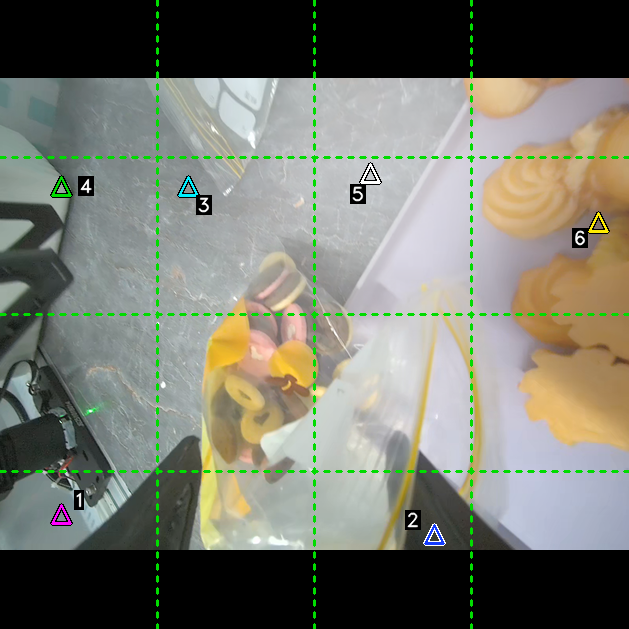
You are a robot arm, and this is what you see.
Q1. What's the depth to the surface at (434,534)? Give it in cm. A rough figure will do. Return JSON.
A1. {"result_cm": 7}

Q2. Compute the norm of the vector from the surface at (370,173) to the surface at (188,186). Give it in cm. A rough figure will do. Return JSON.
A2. {"result_cm": 17}

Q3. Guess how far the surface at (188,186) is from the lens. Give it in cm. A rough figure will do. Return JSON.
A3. {"result_cm": 23}

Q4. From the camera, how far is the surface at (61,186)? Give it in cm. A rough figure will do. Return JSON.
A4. {"result_cm": 29}

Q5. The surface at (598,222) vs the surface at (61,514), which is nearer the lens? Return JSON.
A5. {"result": "surface at (598,222)"}

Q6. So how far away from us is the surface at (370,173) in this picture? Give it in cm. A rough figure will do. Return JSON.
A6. {"result_cm": 17}

